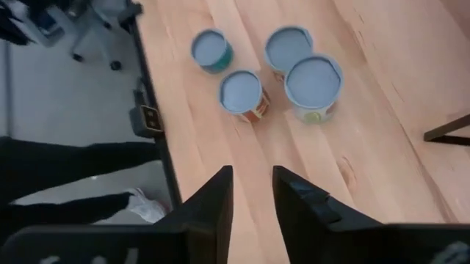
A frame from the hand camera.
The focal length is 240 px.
Q: Facing the camera, which way do I nudge the grey-topped can at [289, 43] so it gets nearer the blue-grey-topped can at [211, 48], my right or left?
A: right
Q: If the blue-grey-topped can at [211, 48] is handed over to where the grey-topped can at [289, 43] sits, which way does it travel in the image, right or left?
A: right
